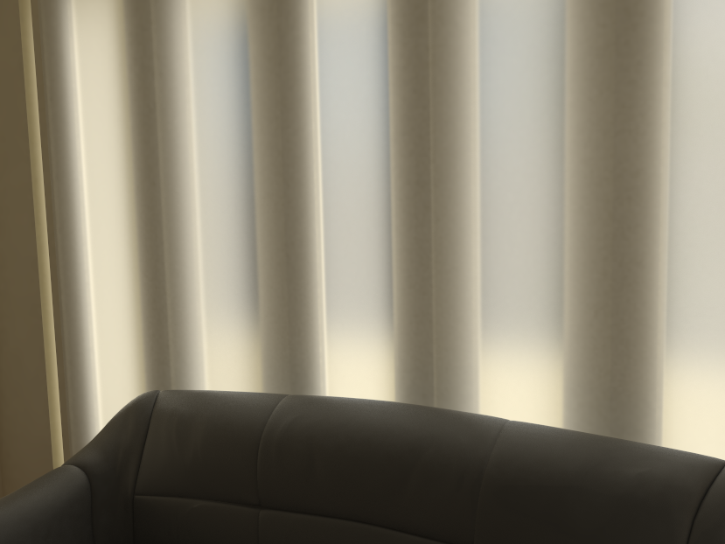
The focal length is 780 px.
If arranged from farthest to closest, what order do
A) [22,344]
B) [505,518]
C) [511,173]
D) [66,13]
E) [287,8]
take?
[22,344]
[66,13]
[287,8]
[511,173]
[505,518]

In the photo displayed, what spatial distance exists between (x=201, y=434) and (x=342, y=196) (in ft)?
2.95

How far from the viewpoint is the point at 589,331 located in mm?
2271

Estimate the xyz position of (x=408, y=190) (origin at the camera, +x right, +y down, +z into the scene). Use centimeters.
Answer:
(15, -26, 248)

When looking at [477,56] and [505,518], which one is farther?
[477,56]

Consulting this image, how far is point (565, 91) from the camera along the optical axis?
223 cm

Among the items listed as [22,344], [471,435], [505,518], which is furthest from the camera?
[22,344]

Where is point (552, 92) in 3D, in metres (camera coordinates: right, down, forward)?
(0.55, -0.52, 2.25)

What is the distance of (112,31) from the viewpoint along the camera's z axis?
2950mm

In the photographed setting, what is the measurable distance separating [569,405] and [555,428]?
8.2 inches

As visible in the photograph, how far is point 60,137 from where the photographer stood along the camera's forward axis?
3.13 meters

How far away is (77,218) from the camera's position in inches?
124

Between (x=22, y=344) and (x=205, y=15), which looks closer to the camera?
(x=205, y=15)

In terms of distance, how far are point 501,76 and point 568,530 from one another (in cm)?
128

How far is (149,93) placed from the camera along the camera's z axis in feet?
9.53

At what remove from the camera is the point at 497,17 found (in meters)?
2.29

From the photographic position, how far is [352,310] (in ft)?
8.57

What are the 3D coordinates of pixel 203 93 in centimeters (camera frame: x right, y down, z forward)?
(-57, -64, 279)

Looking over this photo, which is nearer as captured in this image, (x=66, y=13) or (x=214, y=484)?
(x=214, y=484)

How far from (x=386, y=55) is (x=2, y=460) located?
8.44 ft

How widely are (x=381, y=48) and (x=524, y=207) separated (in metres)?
0.68

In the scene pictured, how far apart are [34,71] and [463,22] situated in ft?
6.31

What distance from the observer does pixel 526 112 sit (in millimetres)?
2285
